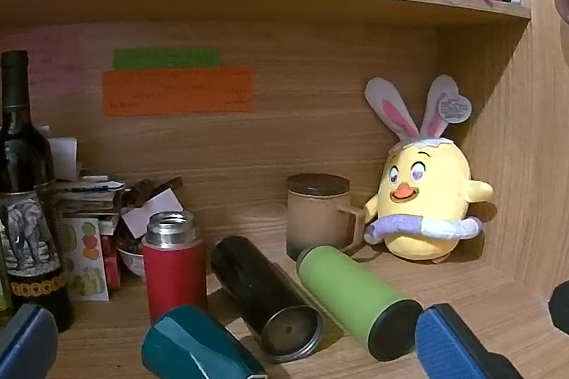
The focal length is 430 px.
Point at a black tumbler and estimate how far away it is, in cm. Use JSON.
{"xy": [286, 325], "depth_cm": 38.8}
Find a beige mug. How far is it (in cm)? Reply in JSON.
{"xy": [321, 214], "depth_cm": 57.3}
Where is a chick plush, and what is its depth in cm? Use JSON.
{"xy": [427, 189], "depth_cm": 55.2}
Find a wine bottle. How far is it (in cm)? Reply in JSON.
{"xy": [20, 163], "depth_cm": 37.7}
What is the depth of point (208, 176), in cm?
62.4
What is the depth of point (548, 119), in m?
0.437
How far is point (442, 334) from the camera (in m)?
0.092
